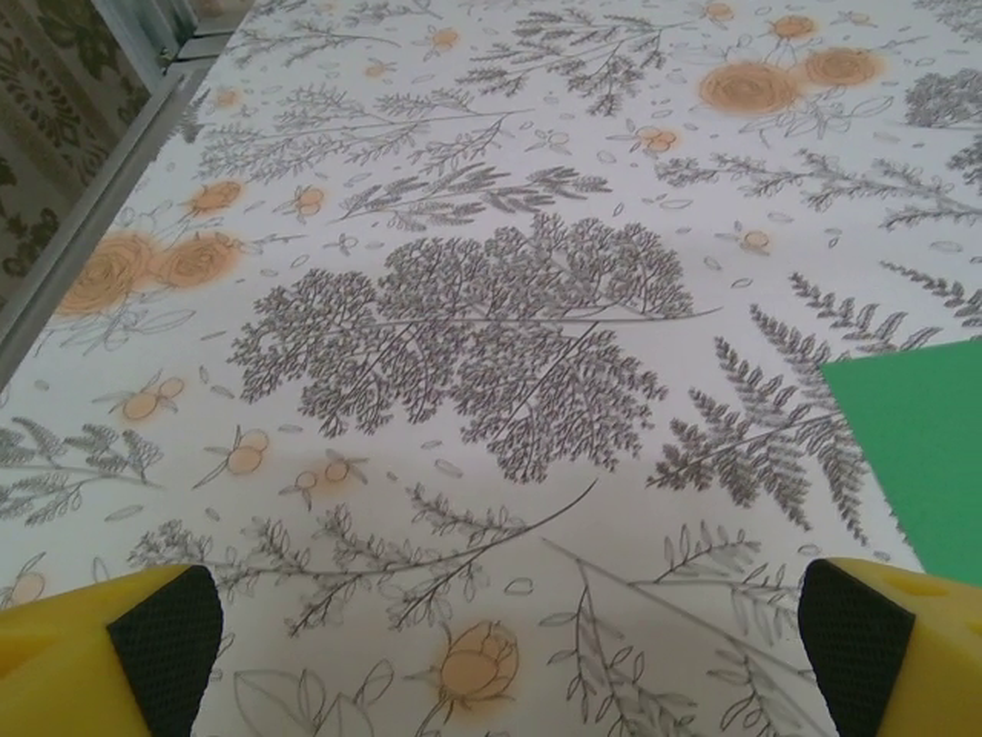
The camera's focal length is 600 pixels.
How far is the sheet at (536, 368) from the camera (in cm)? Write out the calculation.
Actual size ≈ 27.3 cm
Edge pixels: (22, 368), (818, 368)
Size in the image = 818 - 22 = 796 px
Depth = focal length * actual size / size in the image = 600 * 27.3 / 796 = 20.6 cm
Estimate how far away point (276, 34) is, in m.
0.346
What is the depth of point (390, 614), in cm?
15.1
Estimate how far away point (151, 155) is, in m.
0.295
